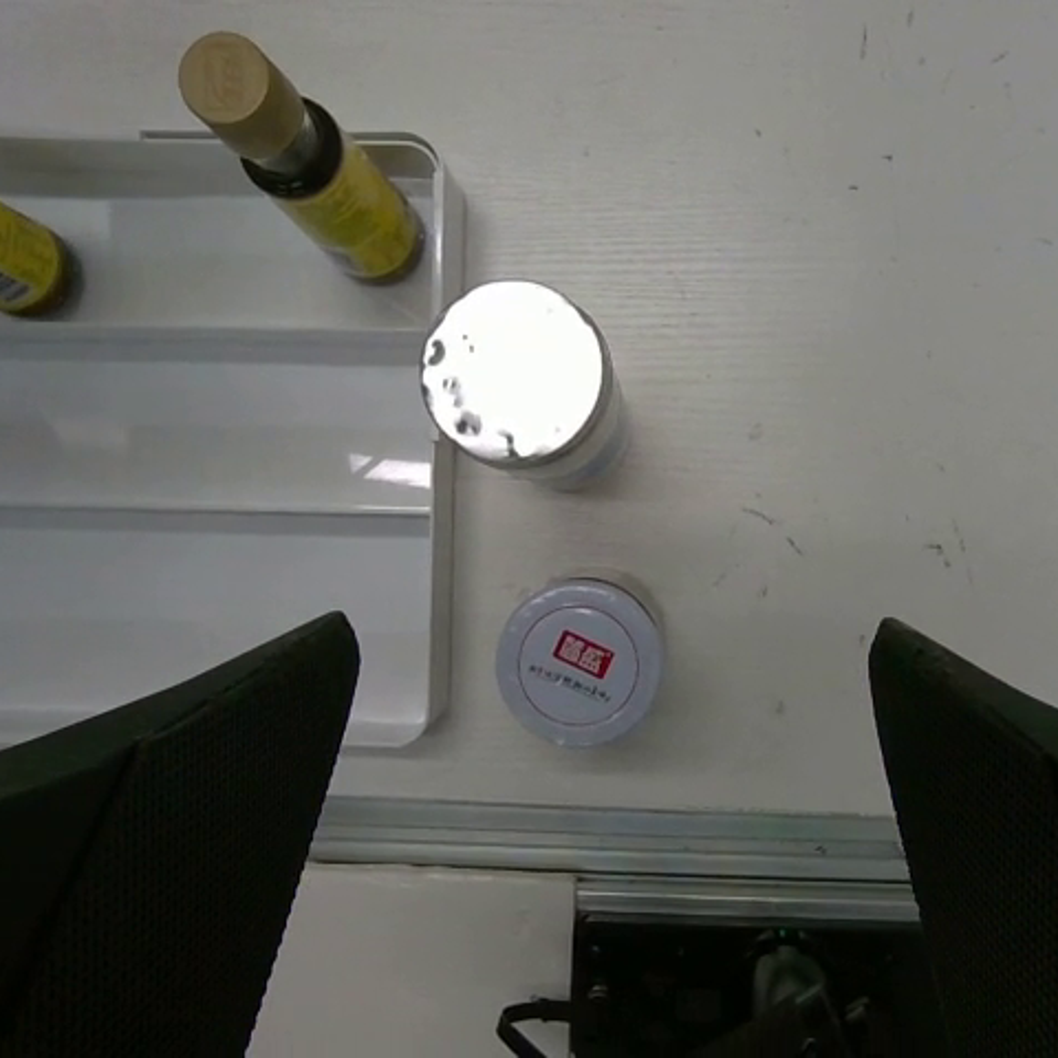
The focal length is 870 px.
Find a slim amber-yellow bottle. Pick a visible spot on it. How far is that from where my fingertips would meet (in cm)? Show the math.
Where the fingertips would meet: at (609, 638), depth ≈ 14.9 cm
Slim amber-yellow bottle: at (305, 164), depth ≈ 29.2 cm
Forward = object depth − fingertip depth = 29.2 − 14.9 = 14.3 cm
Right of the fingertips ≈ -11.0 cm
Down from the fingertips ≈ -14.5 cm
Distance = √(forward² + right² + down²) = √(14.3² + (-11.0)² + (-14.5)²) = 23.1 cm
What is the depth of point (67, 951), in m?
0.077
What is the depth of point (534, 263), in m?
0.410
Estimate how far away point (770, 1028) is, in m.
0.297
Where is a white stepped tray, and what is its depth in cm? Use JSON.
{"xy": [192, 463], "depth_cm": 40.9}
